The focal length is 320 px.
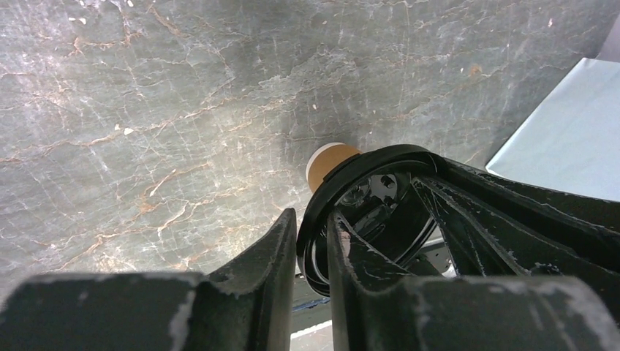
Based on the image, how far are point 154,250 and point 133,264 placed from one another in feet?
0.08

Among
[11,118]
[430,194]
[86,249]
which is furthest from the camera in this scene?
[86,249]

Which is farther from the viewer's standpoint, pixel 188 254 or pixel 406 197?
pixel 188 254

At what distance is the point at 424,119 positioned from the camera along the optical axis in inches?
14.95

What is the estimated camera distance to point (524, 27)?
37.9 centimetres

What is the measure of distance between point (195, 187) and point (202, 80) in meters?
0.10

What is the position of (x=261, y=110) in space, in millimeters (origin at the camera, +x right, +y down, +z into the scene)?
(-49, -60, 287)

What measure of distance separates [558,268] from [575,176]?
0.39m

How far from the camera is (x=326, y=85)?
0.994 ft

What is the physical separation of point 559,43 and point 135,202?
0.55 m

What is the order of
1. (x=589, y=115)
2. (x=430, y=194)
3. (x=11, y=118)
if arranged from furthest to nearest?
(x=589, y=115) → (x=11, y=118) → (x=430, y=194)

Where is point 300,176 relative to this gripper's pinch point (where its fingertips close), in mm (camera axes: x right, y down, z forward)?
(-13, -19, 193)

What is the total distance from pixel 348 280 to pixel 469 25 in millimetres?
364

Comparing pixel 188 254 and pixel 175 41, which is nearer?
pixel 175 41

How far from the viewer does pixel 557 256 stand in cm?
10.1

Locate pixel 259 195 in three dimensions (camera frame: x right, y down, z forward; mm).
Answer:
(-58, 20, 331)

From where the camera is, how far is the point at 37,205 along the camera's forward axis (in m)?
0.24

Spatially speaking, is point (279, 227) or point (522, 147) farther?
point (522, 147)

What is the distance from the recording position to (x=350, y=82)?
313mm

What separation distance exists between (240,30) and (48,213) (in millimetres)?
213

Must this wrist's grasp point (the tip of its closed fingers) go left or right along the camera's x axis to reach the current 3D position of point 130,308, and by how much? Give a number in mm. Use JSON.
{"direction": "left", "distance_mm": 17}

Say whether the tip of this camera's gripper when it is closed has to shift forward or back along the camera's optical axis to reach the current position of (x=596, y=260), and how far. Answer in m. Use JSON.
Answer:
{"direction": "back", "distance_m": 0.045}

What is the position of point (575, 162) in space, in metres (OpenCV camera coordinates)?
(0.337, -0.018, 0.405)

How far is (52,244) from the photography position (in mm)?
264

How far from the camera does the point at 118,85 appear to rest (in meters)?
0.23

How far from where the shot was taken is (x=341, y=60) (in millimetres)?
297

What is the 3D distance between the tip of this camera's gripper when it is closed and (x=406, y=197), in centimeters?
5.8
